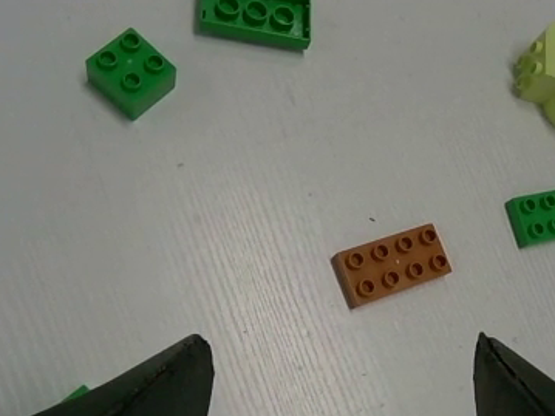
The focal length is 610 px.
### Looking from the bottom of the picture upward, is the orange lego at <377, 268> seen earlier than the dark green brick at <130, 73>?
yes

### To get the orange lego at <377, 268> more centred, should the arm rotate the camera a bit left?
no

